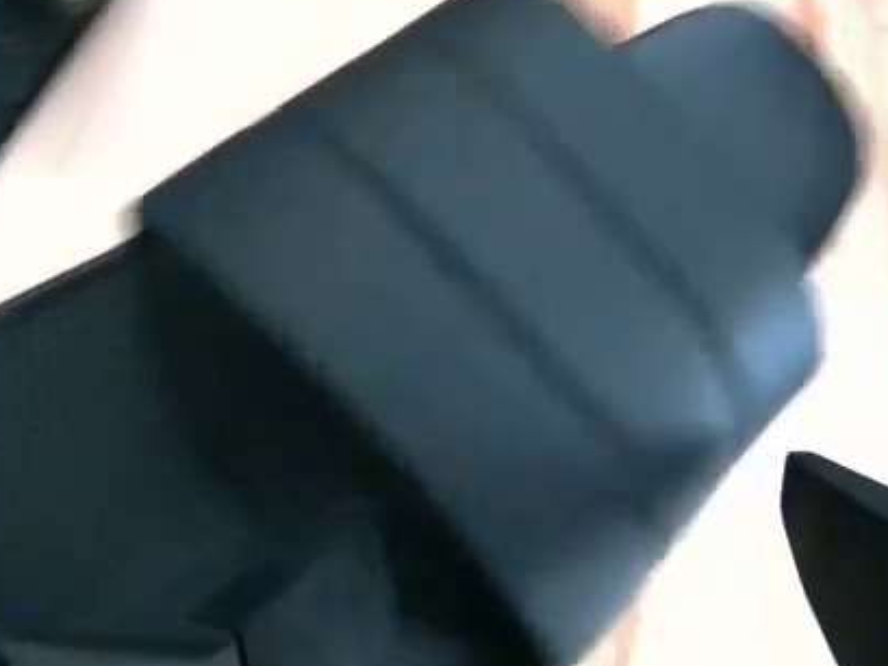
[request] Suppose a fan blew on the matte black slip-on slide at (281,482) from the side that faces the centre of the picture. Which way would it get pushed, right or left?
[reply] left
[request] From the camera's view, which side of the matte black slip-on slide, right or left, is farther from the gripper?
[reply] left
